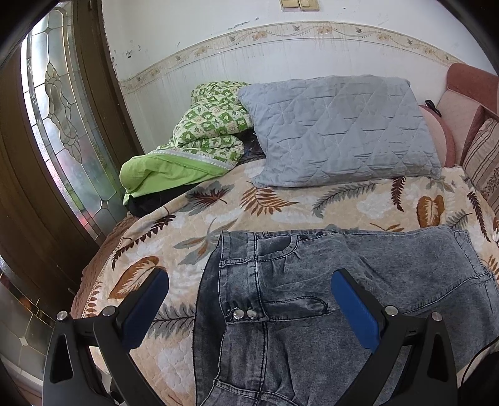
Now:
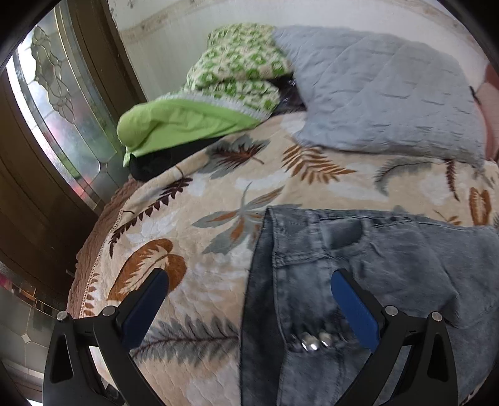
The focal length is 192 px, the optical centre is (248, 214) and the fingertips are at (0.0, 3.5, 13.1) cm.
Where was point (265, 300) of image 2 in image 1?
[213, 288]
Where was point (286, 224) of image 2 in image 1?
[231, 241]
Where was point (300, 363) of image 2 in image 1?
[233, 331]
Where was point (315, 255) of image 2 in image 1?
[247, 259]
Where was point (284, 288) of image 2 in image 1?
[224, 280]
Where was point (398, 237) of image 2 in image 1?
[318, 245]
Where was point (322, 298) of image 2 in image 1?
[247, 284]
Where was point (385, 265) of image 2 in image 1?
[303, 265]
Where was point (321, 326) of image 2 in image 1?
[248, 305]
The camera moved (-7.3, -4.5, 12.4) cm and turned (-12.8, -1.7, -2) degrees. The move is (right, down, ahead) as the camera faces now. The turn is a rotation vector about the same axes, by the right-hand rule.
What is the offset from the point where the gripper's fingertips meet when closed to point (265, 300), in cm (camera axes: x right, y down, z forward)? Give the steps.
Match in image 1: (213, 288)
Lens distortion: small
Without the rotation = (213, 288) rotated by (12.8, 1.7, 2) degrees = (219, 241)
Parallax in y = 241 − 300 = -59 px
Pixels from centre = 241 − 214 = 27 px
Depth = (focal length × move down − pixels from centre × move ahead) ÷ parallax = (192 × (-4.5) − 27 × 12.4) ÷ (-59) = (-864 − 334.8) ÷ (-59) = -1198.8 ÷ (-59) = 20.3 cm
Right of the camera ≈ 1.9 cm
Down from the camera ≈ 9.8 cm
Offset = (right, down, depth) − fingertips = (1.9, 9.8, 20.3) − (0.0, 3.5, 13.1) = (1.9, 6.3, 7.2) cm
Is that point where the fingertips would close? no
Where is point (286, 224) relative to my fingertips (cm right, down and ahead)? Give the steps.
Match in image 1: (231, 241)
Lens distortion: small
Without the rotation = (231, 241) rotated by (12.8, 1.7, 2) degrees = (237, 197)
Parallax in x = 237 − 286 = -49 px
Pixels from centre = 237 − 248 = -11 px
Depth = (focal length × move right − pixels from centre × move ahead) ÷ parallax = (192 × (-7.3) − (-11) × 12.4) ÷ (-49) = (-1401.6 − (-136.4)) ÷ (-49) = -1265.2 ÷ (-49) = 25.8 cm
Right of the camera = (x − centre x) × depth ÷ focal length = (286 − 248) × 25.8 ÷ 192 = 5.1 cm
Down from the camera = (y − centre y) × depth ÷ focal length = (224 − 214) × 25.8 ÷ 192 = 1.3 cm
Offset = (right, down, depth) − fingertips = (5.1, 1.3, 25.8) − (0.0, 3.5, 13.1) = (5.1, -2.2, 12.7) cm
Is that point where the fingertips would close? no
